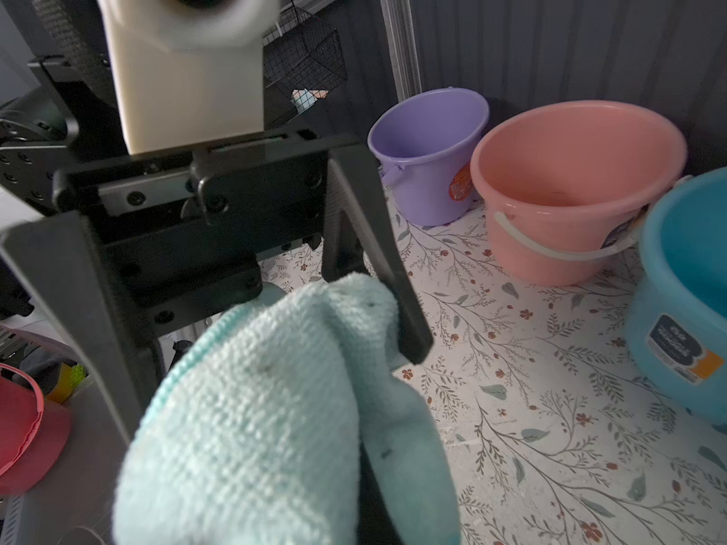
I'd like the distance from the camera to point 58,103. 13.5 centimeters
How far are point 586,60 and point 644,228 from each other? 32.2 centimeters
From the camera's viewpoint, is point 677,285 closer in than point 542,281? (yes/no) Yes
